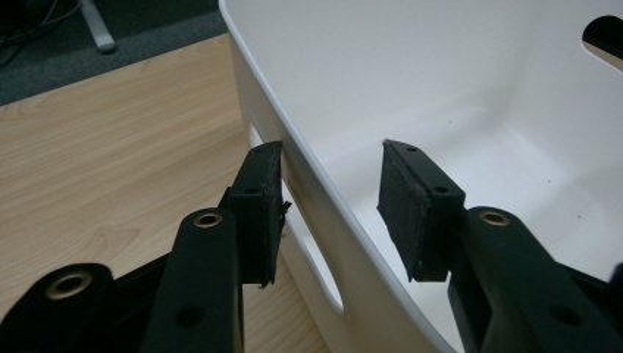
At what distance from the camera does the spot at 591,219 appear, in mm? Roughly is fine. 239 mm.
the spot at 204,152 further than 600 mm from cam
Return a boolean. False
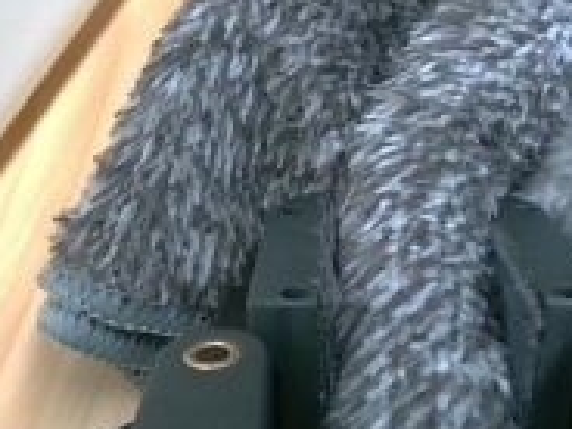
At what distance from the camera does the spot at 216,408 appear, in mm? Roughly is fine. 66 mm.
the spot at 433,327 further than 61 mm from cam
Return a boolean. True
